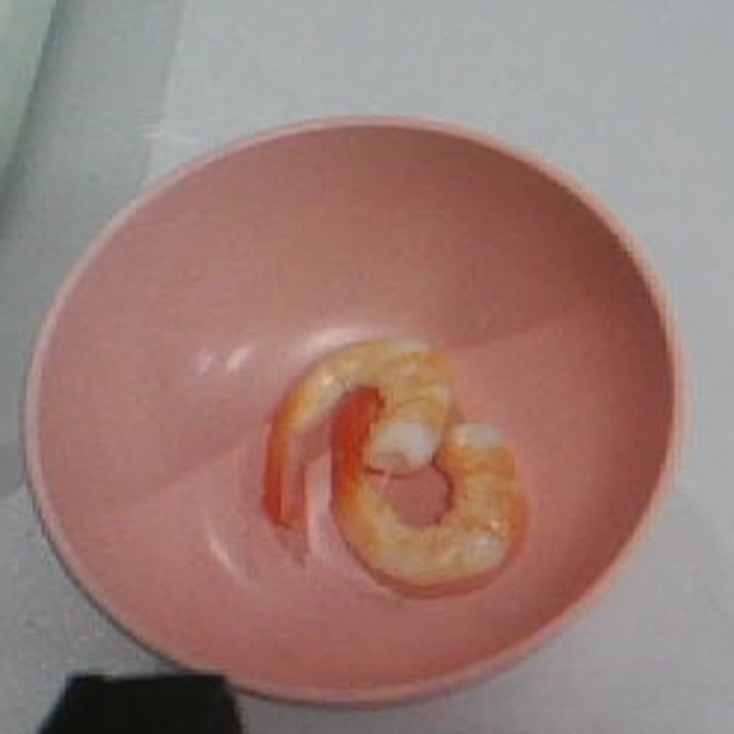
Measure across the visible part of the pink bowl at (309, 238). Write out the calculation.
Physical size: about 13.3 cm
Edges: (25, 411), (679, 411)
Apparent size = 679 - 25 = 654 px
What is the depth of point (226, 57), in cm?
41.4
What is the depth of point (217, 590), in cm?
32.1
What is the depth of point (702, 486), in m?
0.350
